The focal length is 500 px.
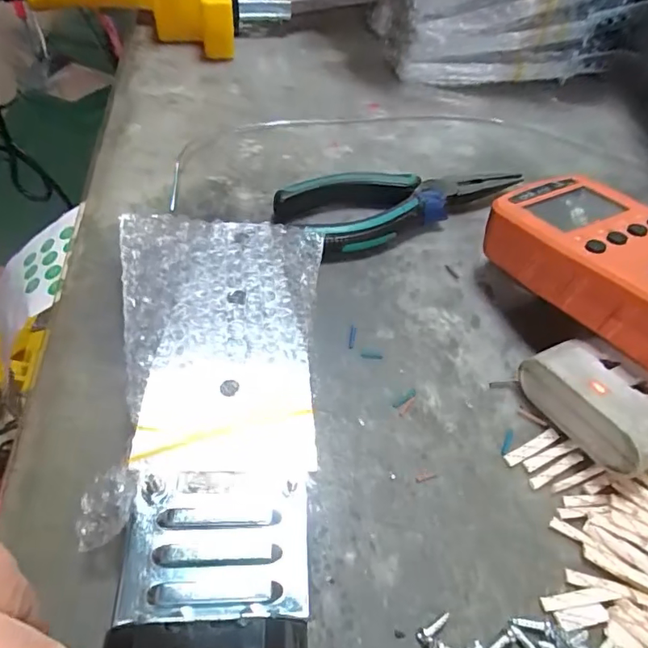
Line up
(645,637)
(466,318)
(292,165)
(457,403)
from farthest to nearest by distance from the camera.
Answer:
(292,165)
(466,318)
(457,403)
(645,637)

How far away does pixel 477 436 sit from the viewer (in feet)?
0.75

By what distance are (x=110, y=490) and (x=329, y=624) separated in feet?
0.30

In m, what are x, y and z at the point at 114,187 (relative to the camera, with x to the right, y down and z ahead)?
(-0.128, -0.083, 0.306)

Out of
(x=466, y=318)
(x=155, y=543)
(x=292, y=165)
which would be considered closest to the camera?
(x=155, y=543)

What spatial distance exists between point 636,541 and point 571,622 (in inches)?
1.70

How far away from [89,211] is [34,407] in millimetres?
127

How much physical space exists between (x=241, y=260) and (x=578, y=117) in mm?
310

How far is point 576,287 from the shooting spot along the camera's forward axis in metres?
0.23

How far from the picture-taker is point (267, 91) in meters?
0.39

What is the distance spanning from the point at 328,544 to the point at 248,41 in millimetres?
413

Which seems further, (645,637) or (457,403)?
(457,403)

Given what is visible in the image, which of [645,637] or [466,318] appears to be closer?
[645,637]

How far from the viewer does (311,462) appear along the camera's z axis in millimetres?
182

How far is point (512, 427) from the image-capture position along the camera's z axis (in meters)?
0.23

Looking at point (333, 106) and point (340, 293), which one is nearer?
point (340, 293)

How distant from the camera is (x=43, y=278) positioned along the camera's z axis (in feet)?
0.90

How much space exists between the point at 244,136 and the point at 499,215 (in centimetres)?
18.7

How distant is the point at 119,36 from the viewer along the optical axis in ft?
5.39

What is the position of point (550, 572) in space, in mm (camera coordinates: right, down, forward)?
(89, 97, 197)

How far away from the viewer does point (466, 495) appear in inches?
8.35

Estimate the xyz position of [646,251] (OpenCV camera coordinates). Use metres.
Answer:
(0.144, -0.032, 0.225)

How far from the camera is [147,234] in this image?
23.7cm
